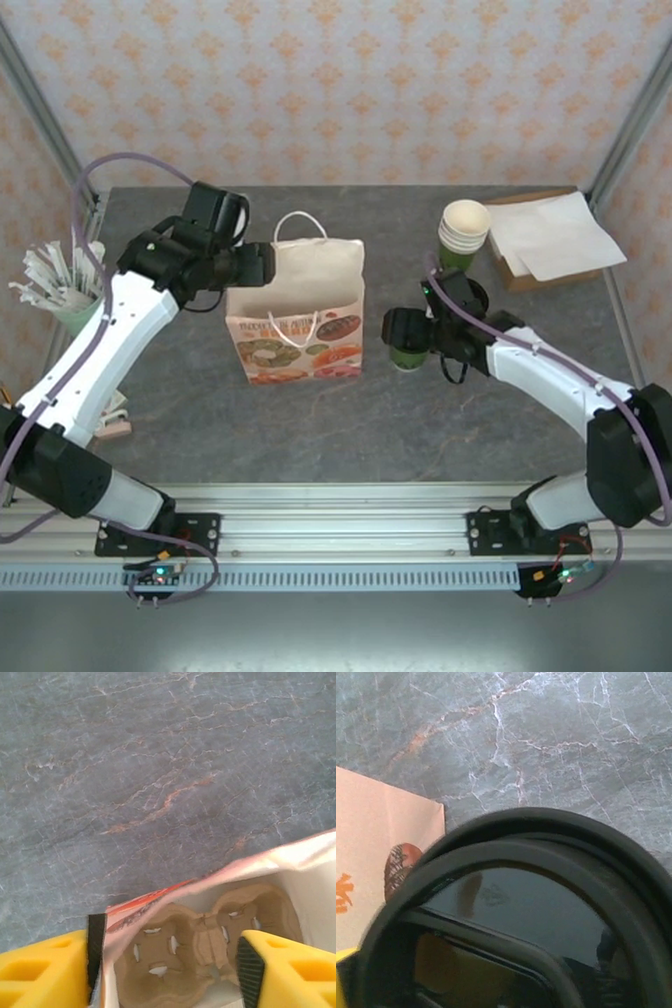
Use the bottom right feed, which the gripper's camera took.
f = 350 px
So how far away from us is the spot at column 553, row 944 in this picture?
7.8 centimetres
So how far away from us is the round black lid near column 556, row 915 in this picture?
7.8 centimetres
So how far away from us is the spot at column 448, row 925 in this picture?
8.6 centimetres
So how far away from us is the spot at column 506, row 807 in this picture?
21.4 centimetres
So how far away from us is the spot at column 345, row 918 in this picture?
15.2 centimetres
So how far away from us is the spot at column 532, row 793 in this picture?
20.7 centimetres
